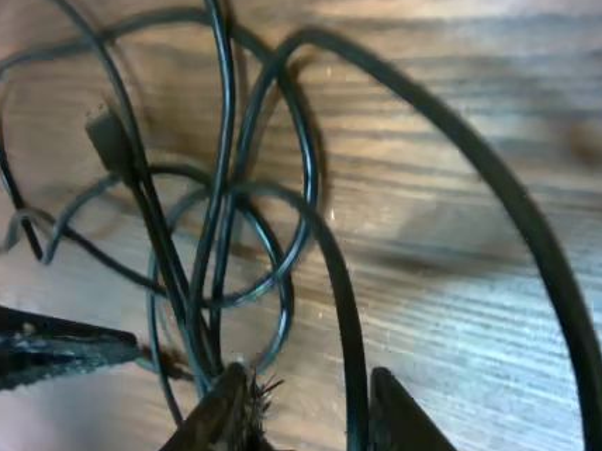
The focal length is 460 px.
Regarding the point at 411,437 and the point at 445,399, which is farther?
the point at 445,399

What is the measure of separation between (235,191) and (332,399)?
0.095m

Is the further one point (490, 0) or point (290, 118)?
point (290, 118)

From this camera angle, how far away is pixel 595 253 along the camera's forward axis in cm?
11.6

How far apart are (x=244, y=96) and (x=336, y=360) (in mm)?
107

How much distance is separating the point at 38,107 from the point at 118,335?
6.23 inches

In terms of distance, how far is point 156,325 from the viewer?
9.64 inches

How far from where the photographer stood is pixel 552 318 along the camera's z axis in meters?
0.128

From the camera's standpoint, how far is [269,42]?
0.149 meters

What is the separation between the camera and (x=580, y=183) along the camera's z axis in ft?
0.369

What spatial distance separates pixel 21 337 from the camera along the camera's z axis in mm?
126

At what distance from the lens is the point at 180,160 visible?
0.630ft

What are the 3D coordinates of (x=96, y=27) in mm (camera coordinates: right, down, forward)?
(-86, -83, 193)

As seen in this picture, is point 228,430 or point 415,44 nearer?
point 228,430

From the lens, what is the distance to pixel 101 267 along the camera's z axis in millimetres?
256

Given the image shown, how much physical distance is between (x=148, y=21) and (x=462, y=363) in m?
0.169

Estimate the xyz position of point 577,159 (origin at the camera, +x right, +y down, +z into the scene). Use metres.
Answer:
(0.069, -0.017, 0.111)
